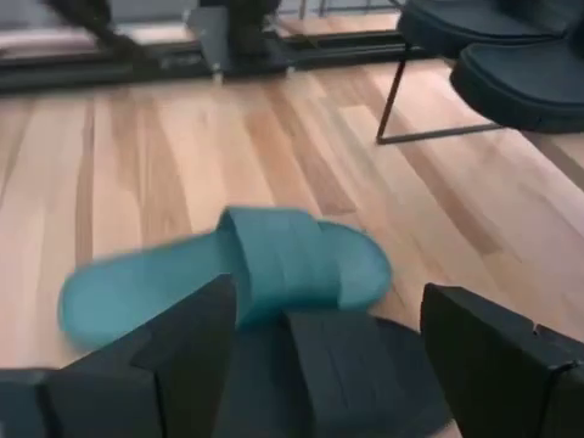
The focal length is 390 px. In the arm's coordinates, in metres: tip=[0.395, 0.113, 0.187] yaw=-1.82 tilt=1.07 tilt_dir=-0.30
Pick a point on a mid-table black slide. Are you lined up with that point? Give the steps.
Mid-table black slide: at (325, 365)
Where the gripper would land if it went straight down: below the picture
Error right in the picture ≈ 0.025 m
Error up in the picture ≈ 0.033 m
Picture right, in the arm's axes = (cos(yaw), sin(yaw)) = (cos(-1.82), sin(-1.82)) = (-0.247, -0.969)
Picture up, in the arm's axes = (-sin(yaw), cos(yaw)) = (0.969, -0.247)
Move = error right * picture right + error up * picture up = 0.025 * (-0.247, -0.969) + 0.033 * (0.969, -0.247) = (0.026, -0.032) m
Target = tip + move = (0.395, 0.113) + (0.026, -0.032) = (0.421, 0.081) m
Length of the move = sqrt(0.026^2 + (-0.032)^2) = 0.041 m
Lined up (within 0.02 m)? 0.041 >= 0.02, so no
